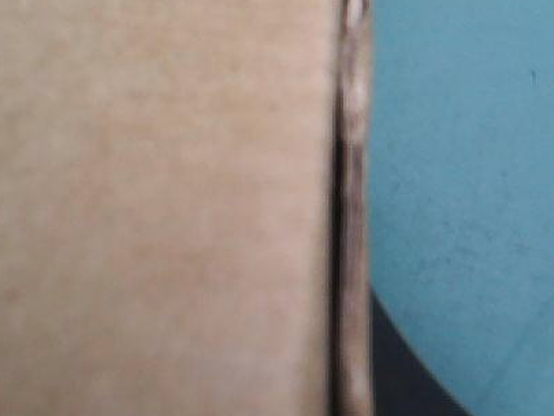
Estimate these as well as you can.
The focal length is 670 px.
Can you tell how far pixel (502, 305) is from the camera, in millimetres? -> 231 mm
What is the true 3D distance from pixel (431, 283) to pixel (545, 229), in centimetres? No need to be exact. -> 4 cm
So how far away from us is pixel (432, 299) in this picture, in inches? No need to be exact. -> 9 in
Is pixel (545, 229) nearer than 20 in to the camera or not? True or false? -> true
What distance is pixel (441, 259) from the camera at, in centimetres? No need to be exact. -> 24 cm
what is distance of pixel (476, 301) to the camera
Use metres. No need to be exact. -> 0.23 m
